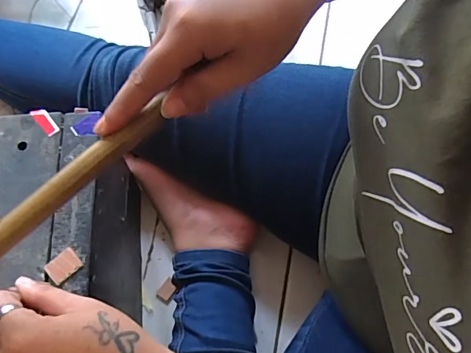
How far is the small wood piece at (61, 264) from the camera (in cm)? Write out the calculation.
Endpoints: (49, 279), (77, 255)
Physical size ≈ 2.9 cm
Apparent size = √((77 − 49)² + (279 − 255)²) = 37 px
Focal length ≈ 420 px
Depth = focal length × physical size ÷ apparent size = 420 × 2.9 ÷ 37 = 32.9 cm
